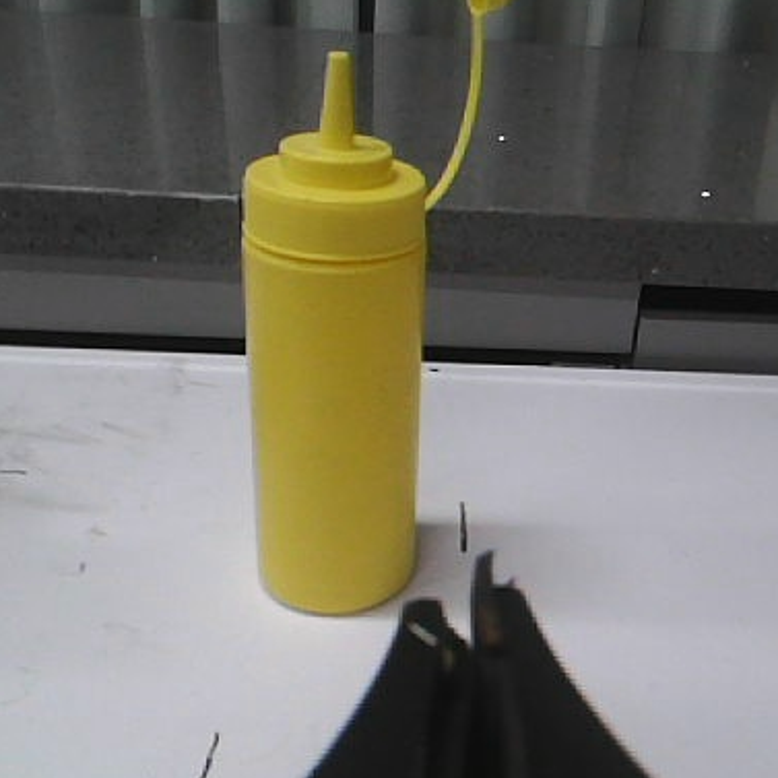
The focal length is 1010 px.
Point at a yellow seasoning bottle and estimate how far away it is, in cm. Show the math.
Position in the image: (333, 207)
Opposite edges: (243, 271), (425, 301)
Apparent size = √((425 − 243)² + (301 − 271)²) = 184 px
Real size ≈ 6.3 cm
Distance = focal length × real size ÷ apparent size = 1010 × 6.3 ÷ 184 = 34.6 cm
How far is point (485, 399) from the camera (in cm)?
56.5
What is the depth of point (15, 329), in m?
0.596
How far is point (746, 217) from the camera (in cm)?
56.6
